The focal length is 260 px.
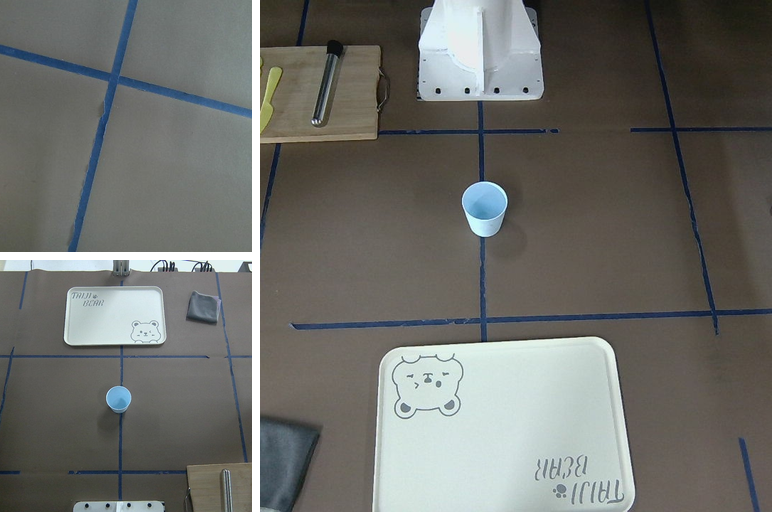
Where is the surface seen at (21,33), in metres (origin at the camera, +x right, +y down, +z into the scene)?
(-0.117, -0.104, 0.289)

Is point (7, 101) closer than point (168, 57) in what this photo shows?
Yes

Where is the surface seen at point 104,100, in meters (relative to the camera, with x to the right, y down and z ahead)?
(-0.026, -0.030, 0.305)

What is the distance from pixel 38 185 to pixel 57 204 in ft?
0.106

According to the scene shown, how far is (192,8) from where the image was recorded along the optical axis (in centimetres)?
31.2

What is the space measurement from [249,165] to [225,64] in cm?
12.9

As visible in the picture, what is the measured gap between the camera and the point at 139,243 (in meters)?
0.322

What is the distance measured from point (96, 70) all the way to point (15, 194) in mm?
171

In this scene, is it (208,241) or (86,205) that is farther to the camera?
(208,241)

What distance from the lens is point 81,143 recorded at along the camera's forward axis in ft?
1.000

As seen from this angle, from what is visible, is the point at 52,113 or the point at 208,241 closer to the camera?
the point at 52,113

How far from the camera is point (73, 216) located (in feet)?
1.014

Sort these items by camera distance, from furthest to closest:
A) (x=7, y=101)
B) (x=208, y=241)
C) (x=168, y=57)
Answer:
(x=208, y=241) > (x=168, y=57) > (x=7, y=101)

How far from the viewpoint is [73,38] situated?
29.7cm

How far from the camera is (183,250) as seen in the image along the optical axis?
1.081 feet

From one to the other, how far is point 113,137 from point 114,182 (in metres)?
0.055

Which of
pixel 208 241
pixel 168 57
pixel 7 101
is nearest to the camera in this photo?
pixel 7 101

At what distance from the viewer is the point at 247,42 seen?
32.3 cm

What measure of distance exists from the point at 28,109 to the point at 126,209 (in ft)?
0.541

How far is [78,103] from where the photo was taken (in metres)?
0.302

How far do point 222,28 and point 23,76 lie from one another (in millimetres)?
240

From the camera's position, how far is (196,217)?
0.329 m

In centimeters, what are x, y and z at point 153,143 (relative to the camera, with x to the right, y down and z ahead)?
(3.3, 2.1, 31.6)
